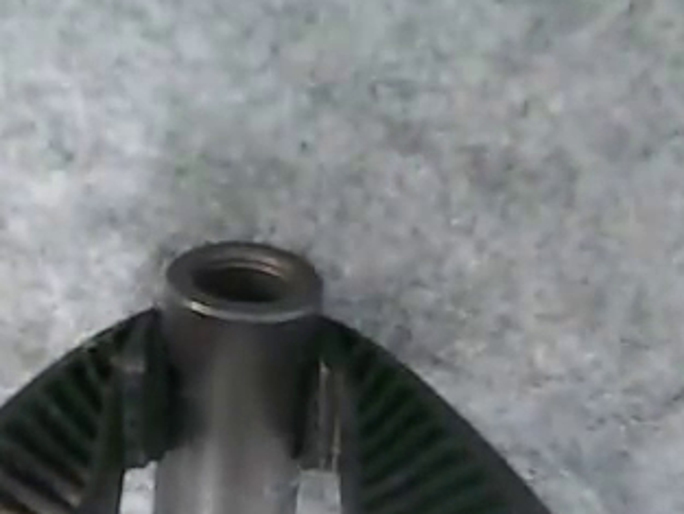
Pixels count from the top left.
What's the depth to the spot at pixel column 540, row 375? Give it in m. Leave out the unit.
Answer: 0.123
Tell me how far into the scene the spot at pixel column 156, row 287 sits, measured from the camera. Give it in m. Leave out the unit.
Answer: 0.117
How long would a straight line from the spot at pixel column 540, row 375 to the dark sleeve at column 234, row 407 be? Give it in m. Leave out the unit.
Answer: 0.039
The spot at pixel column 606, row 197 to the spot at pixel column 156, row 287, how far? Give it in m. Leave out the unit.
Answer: 0.053
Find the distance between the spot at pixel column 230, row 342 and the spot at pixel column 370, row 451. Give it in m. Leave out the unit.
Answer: 0.018
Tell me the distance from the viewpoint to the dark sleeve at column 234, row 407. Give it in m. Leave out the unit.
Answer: 0.109
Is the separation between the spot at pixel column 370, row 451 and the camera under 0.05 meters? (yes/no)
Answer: No
